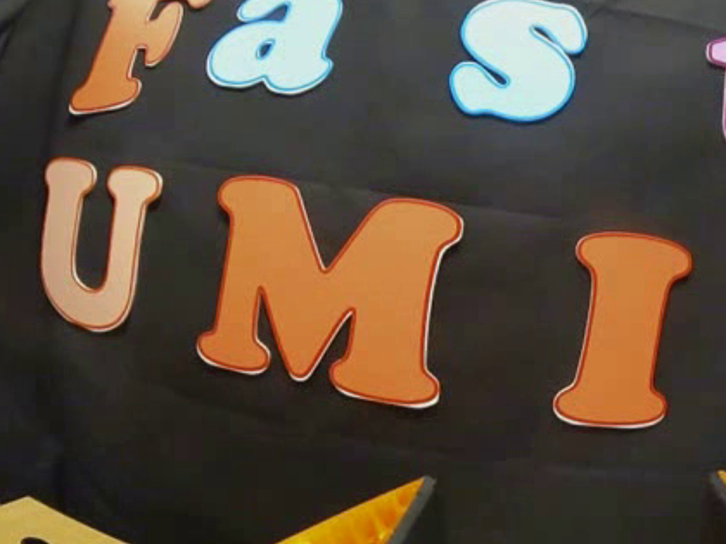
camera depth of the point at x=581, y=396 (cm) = 68.4
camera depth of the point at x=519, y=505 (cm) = 69.4
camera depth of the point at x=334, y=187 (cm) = 77.6
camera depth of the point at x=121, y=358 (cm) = 85.4
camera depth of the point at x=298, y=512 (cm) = 77.1
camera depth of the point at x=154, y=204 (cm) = 84.6
